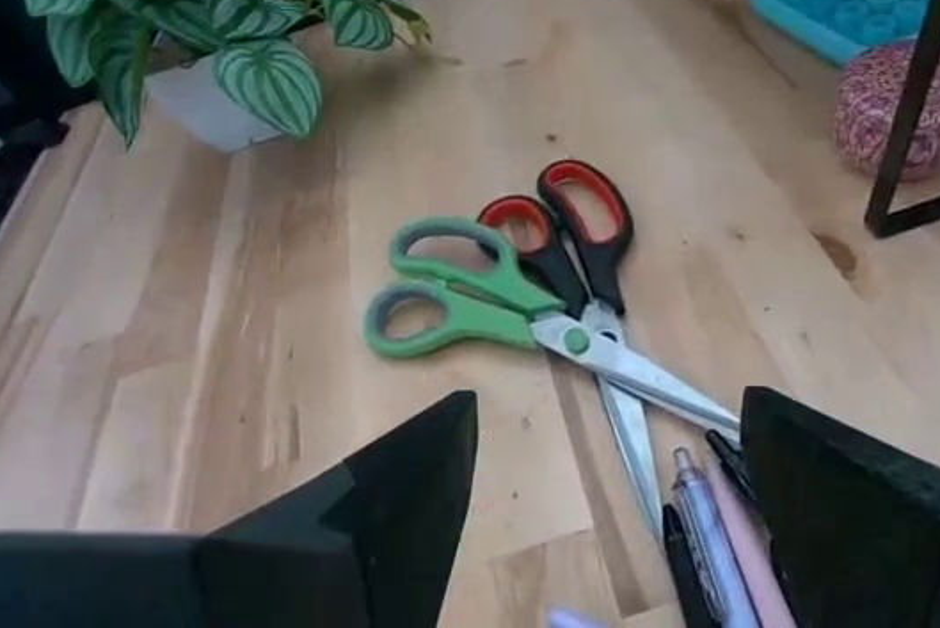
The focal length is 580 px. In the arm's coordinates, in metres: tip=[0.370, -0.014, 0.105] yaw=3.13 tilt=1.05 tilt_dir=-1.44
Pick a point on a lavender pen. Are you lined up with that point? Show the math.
Lavender pen: pixel (718, 571)
Spot straight below the gripper: (661, 569)
Gap right in the picture ~ 0.018 m
Gap up in the picture ~ -0.004 m
Picture right, in the arm's axes = (cos(yaw), sin(yaw)) = (cos(3.13), sin(3.13)) = (-1.000, 0.012)
Picture up, in the arm's axes = (-sin(yaw), cos(yaw)) = (-0.012, -1.000)
Move = gap right * picture right + gap up * picture up = 0.018 * (-1.000, 0.012) + (-0.004) * (-0.012, -1.000) = (-0.018, 0.004) m
New position = tip + move = (0.370, -0.014) + (-0.018, 0.004) = (0.352, -0.010) m
Distance to move = sqrt((-0.018)**2 + 0.004**2) = 0.018 m
Lined up (within 0.02 m)? 0.018 < 0.02, so yes
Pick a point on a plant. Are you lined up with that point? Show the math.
Plant: pixel (233, 24)
Spot straight below the gripper: (661, 569)
Gap right in the picture ~ -0.200 m
Gap up in the picture ~ 0.273 m
Picture right, in the arm's axes = (cos(yaw), sin(yaw)) = (cos(3.13), sin(3.13)) = (-1.000, 0.012)
Picture up, in the arm's axes = (-sin(yaw), cos(yaw)) = (-0.012, -1.000)
Move = gap right * picture right + gap up * picture up = -0.200 * (-1.000, 0.012) + 0.273 * (-0.012, -1.000) = (0.197, -0.275) m
New position = tip + move = (0.370, -0.014) + (0.197, -0.275) = (0.567, -0.289) m
Distance to move = sqrt(0.197**2 + (-0.275)**2) = 0.338 m
Lined up (within 0.02 m)? 0.338 >= 0.02, so no
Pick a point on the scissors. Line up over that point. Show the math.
Scissors: pixel (592, 297)
Spot straight below the gripper: (661, 569)
Gap right in the picture ~ -0.018 m
Gap up in the picture ~ 0.115 m
Picture right, in the arm's axes = (cos(yaw), sin(yaw)) = (cos(3.13), sin(3.13)) = (-1.000, 0.012)
Picture up, in the arm's axes = (-sin(yaw), cos(yaw)) = (-0.012, -1.000)
Move = gap right * picture right + gap up * picture up = -0.018 * (-1.000, 0.012) + 0.115 * (-0.012, -1.000) = (0.017, -0.115) m
New position = tip + move = (0.370, -0.014) + (0.017, -0.115) = (0.387, -0.129) m
Distance to move = sqrt(0.017**2 + (-0.115)**2) = 0.116 m
Lined up before the move (within 0.02 m)? 0.116 >= 0.02, so no
